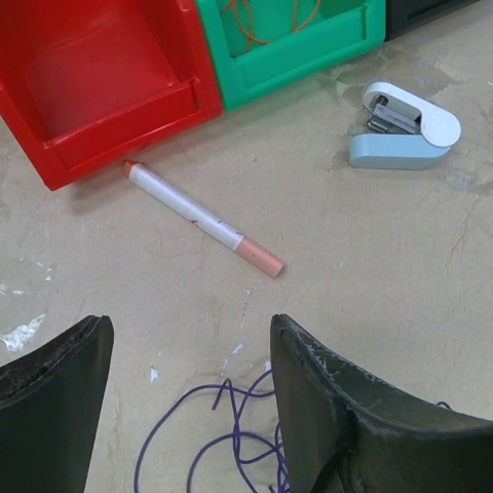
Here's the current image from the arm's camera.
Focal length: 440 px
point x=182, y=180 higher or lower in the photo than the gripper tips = higher
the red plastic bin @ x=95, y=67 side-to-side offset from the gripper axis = left: 3.0 inches
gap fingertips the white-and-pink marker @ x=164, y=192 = 6.1 inches
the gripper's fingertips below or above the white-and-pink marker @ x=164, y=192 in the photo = below
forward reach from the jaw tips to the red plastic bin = 9.0 inches
